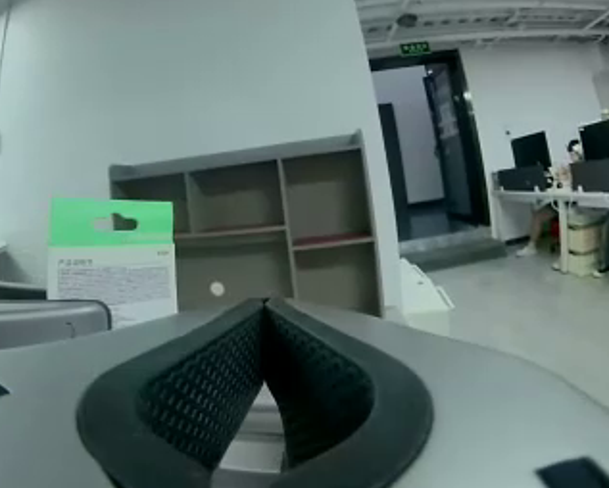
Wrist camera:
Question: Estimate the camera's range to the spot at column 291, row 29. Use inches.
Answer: It's 32.8 inches away.

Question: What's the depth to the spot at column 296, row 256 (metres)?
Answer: Its depth is about 1.017 metres.

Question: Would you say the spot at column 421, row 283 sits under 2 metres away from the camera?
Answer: Yes

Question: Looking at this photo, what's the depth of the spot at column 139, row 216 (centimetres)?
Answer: 14.6 centimetres from the camera.

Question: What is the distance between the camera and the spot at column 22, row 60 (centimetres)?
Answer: 87.4 centimetres.

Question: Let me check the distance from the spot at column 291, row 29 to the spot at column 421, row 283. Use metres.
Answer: The distance is about 1.451 metres.

